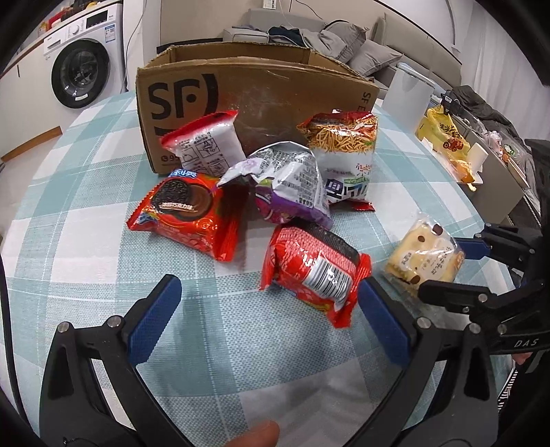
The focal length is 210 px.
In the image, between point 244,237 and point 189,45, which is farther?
point 189,45

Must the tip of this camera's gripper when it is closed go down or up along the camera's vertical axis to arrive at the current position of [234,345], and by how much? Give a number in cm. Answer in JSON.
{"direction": "down", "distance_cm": 5.9}

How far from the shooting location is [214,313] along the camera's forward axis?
0.475 feet

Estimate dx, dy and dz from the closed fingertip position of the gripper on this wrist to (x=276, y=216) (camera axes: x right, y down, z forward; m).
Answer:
(0.005, -0.034, 0.023)

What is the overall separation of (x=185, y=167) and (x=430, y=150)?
2.816ft

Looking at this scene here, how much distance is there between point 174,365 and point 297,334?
0.317 feet

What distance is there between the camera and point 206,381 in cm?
11.1

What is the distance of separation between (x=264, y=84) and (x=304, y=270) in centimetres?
15.8

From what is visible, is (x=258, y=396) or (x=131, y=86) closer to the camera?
(x=258, y=396)

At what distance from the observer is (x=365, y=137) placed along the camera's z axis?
182 millimetres

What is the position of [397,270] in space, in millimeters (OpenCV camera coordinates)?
(109, 46, 151)

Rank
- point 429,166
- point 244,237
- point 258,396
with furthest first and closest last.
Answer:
point 429,166, point 244,237, point 258,396

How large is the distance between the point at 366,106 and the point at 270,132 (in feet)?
0.38

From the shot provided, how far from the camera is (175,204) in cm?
16.2

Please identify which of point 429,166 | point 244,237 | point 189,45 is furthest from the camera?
point 429,166

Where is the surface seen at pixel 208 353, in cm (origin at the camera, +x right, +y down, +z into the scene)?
(-4.4, 9.9, 12.5)

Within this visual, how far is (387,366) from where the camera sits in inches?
4.96

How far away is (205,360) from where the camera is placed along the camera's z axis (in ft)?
0.40

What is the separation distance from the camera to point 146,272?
154 millimetres

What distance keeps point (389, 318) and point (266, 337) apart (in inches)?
3.81

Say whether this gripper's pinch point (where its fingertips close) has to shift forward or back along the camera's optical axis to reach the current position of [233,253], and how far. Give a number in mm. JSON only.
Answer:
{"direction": "forward", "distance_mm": 31}

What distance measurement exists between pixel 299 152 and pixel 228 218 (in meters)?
0.08

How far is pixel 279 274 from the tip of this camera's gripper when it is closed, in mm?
18

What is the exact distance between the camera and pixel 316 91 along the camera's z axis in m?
0.18

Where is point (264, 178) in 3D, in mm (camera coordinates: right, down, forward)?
(-3, -24, 135)

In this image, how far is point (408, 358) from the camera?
5.1 cm
